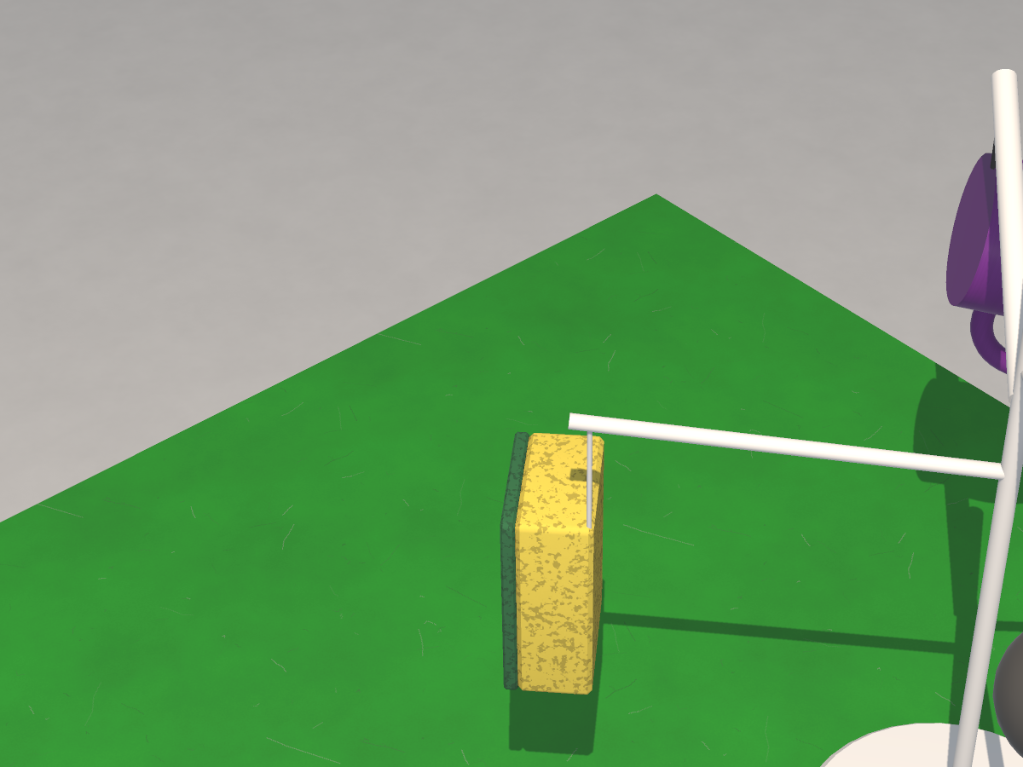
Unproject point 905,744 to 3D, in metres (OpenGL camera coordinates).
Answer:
(0.181, -0.166, -1.012)

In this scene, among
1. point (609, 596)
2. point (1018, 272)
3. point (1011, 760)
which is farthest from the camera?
point (609, 596)

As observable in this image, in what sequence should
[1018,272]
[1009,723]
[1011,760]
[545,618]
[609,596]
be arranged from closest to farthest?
[1009,723] → [1018,272] → [545,618] → [1011,760] → [609,596]

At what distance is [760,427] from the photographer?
1215 mm

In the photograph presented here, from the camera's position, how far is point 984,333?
967mm

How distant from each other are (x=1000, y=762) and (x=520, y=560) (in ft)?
0.876

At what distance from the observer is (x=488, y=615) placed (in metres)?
1.103

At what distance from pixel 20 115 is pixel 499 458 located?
6.126 ft

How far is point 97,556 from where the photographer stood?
1.142 metres

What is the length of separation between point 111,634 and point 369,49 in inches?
79.45

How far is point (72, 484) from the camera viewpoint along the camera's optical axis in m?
2.320

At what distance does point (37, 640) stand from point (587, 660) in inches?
12.56

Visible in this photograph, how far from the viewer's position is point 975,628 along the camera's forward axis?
89.3cm

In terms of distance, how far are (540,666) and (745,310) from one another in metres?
0.428

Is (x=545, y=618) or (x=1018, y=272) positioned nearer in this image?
(x=1018, y=272)

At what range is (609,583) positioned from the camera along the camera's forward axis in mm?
1120

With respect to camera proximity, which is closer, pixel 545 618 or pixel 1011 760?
pixel 545 618

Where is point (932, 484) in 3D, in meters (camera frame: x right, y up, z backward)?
(0.225, -0.054, -1.175)

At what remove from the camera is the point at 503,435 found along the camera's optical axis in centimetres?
121.3

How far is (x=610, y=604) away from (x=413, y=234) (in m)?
1.603

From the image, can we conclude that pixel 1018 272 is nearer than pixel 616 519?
Yes

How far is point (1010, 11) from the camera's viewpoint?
10.119 ft

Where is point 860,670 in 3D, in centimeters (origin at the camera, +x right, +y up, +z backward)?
(17.0, -13.9, -106.9)
